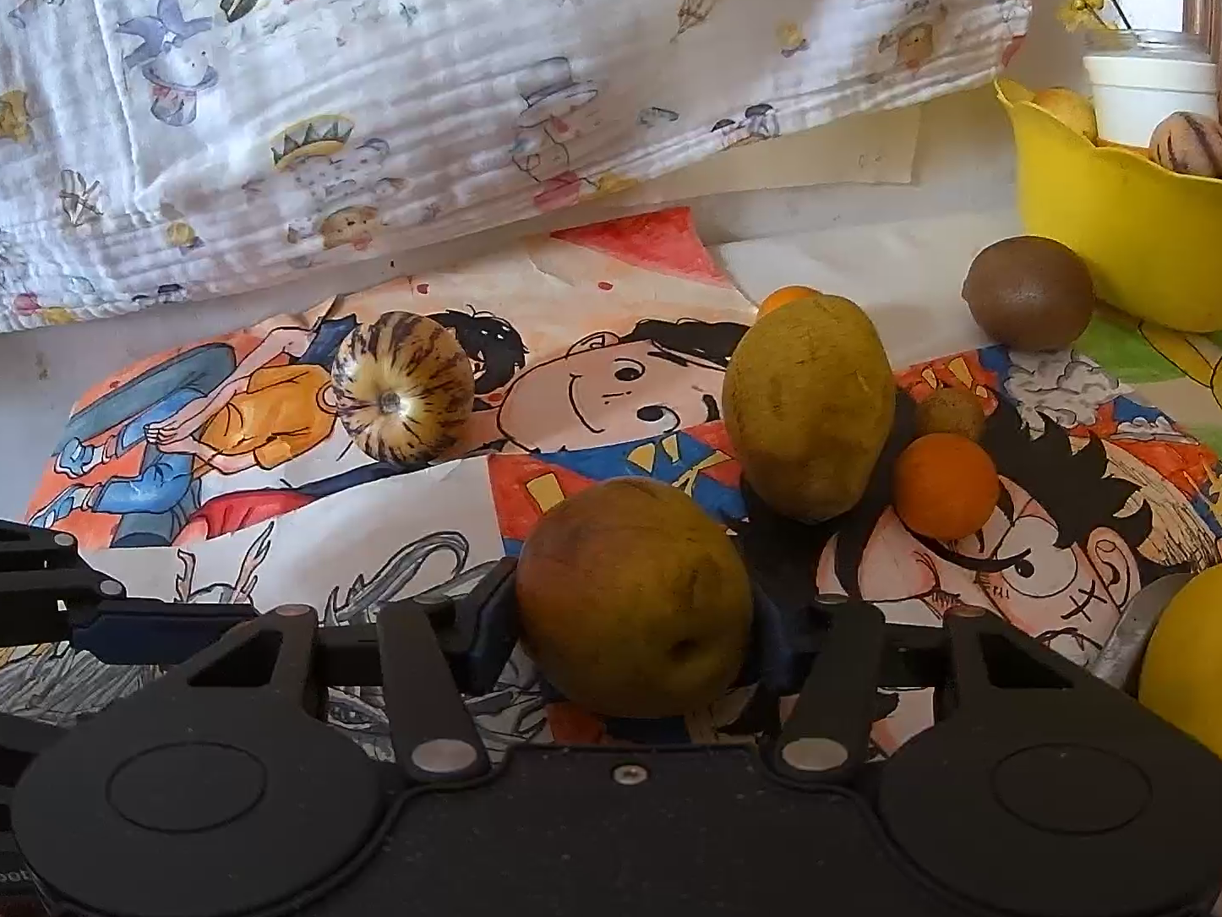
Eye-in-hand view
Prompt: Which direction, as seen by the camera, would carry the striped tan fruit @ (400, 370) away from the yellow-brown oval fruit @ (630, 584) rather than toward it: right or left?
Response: left

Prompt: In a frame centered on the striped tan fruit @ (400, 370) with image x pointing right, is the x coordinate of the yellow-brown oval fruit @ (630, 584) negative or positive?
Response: positive

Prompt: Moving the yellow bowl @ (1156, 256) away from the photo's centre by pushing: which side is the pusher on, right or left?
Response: left

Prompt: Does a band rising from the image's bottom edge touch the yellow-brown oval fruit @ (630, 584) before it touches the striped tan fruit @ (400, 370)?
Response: yes

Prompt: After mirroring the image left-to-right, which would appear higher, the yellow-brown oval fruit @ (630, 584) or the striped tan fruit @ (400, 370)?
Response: the striped tan fruit

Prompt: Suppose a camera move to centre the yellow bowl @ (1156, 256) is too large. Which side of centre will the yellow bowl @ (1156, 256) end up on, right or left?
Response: left

